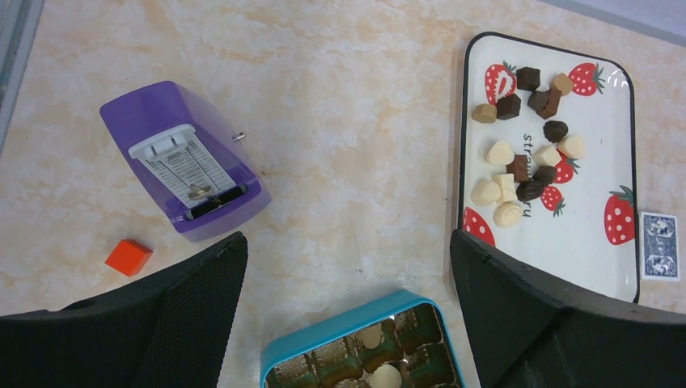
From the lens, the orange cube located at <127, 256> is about 31 cm away.
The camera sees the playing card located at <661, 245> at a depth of 46 cm.
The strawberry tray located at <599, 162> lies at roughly 48 cm from the camera.
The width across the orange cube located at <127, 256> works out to 3 cm.
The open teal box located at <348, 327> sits 33 cm from the camera.
